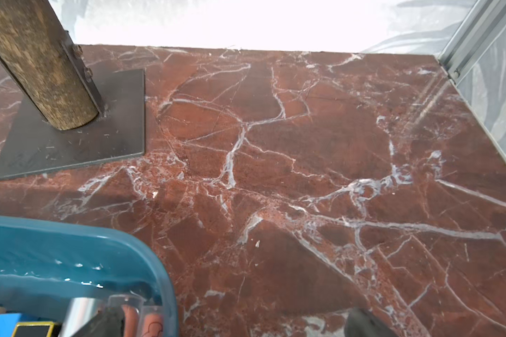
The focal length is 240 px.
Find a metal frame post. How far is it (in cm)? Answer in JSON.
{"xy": [488, 17], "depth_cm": 31.4}
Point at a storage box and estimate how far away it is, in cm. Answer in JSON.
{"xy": [30, 254], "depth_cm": 15.9}
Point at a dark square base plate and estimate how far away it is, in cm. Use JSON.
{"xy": [108, 127], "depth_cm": 26.2}
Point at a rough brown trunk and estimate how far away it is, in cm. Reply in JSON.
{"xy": [23, 42], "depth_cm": 18.7}
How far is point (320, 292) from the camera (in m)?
0.175
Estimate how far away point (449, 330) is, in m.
0.162
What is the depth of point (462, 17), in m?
0.338
